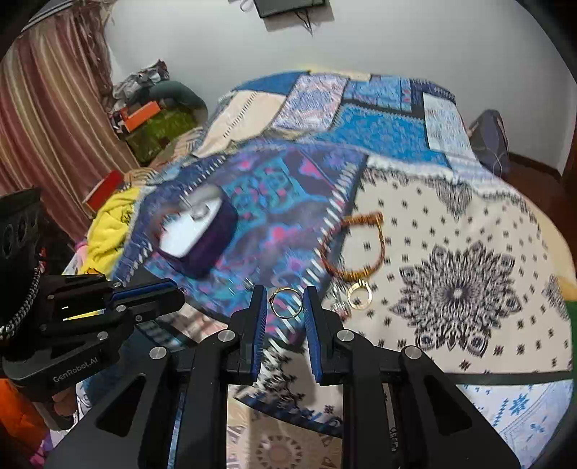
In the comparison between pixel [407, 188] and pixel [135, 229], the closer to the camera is pixel [407, 188].
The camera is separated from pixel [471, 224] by 15.1 centimetres.
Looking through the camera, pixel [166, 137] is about 113.5 centimetres away.
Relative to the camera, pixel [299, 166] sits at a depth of 25.5 centimetres.
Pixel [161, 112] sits 126.7 centimetres from the camera.
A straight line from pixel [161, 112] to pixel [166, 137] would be 37.7 centimetres long.
